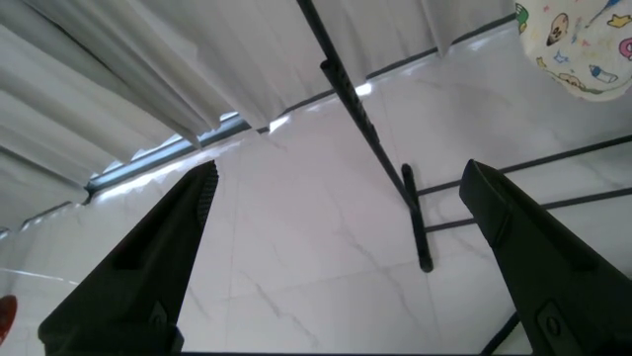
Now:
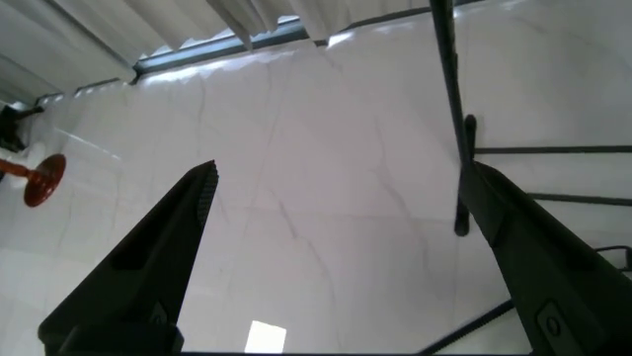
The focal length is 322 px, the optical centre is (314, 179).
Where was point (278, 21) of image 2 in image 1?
[221, 119]
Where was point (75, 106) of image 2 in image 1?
[23, 239]
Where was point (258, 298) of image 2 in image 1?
out of view
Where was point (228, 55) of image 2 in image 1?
[179, 157]
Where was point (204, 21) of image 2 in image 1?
[151, 132]
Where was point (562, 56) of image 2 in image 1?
[459, 103]
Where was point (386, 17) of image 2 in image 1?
[314, 98]
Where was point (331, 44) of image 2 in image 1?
[272, 129]
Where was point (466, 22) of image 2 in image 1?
[379, 90]
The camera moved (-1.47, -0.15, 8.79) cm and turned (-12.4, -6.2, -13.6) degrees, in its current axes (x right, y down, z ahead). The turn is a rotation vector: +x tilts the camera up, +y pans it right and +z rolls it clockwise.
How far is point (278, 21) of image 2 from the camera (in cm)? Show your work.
In image 1: (221, 119)
Lens distortion: small
Corrected for the turn = (221, 119) rotated by (12.4, 6.2, 13.6) degrees = (278, 28)
Parallax in y = 28 - 21 = 7 px, too small to triangulate
Estimated depth ≈ 159.9 cm
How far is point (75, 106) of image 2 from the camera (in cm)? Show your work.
In image 1: (23, 239)
Lens distortion: small
Corrected for the turn = (23, 239) rotated by (12.4, 6.2, 13.6) degrees = (82, 107)
Parallax in x = 82 - 75 = 7 px, too small to triangulate
Estimated depth ≈ 246.5 cm
